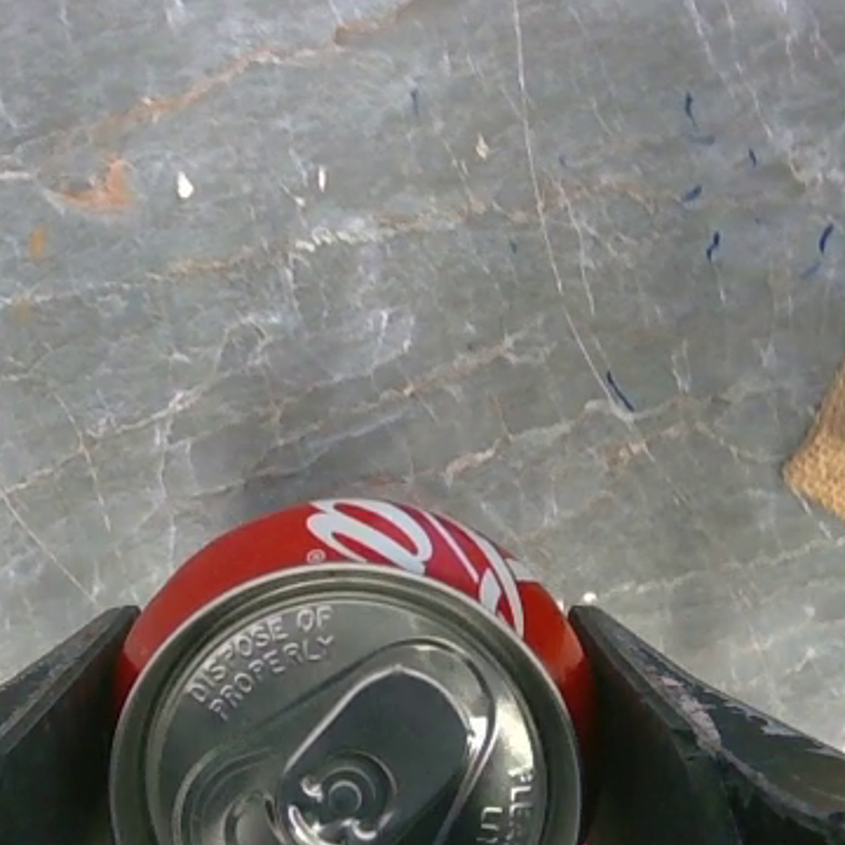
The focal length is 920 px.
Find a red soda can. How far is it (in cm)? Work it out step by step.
Location: (357, 693)
Edges: (114, 749), (583, 775)
Apparent size = √((583 − 114)² + (775 − 749)²) = 470 px
Physical size ≈ 5.3 cm
Depth = focal length × physical size ÷ apparent size = 920 × 5.3 ÷ 470 = 10.4 cm
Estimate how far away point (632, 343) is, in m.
0.22
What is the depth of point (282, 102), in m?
0.22
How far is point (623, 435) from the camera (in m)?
0.22
